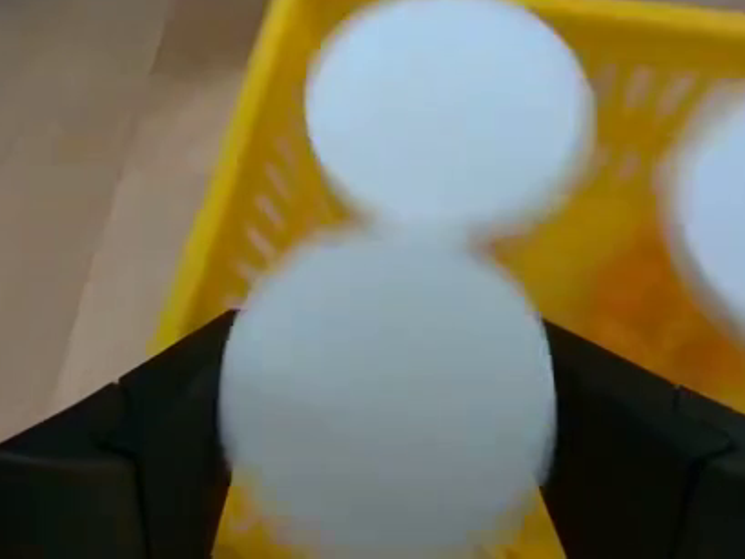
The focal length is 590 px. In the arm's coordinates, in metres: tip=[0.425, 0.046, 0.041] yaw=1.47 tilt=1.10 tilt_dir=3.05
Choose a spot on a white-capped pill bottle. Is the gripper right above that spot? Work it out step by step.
White-capped pill bottle: pixel (385, 386)
Where the gripper would land: (380, 339)
Offset right in the picture ≈ -0.001 m
Offset up in the picture ≈ -0.021 m
Picture right, in the arm's axes = (cos(yaw), sin(yaw)) = (cos(1.47), sin(1.47)) = (0.101, 0.995)
Picture up, in the arm's axes = (-sin(yaw), cos(yaw)) = (-0.995, 0.101)
Move = offset right × picture right + offset up × picture up = -0.001 × (0.101, 0.995) + (-0.021) × (-0.995, 0.101) = (0.021, -0.003) m
Goal = tip + move = (0.425, 0.046) + (0.021, -0.003) = (0.446, 0.043) m
Length of the move = √(0.021² + (-0.003)²) = 0.021 m
Lined up (within 0.02 m)? 0.021 ≥ 0.02, so no
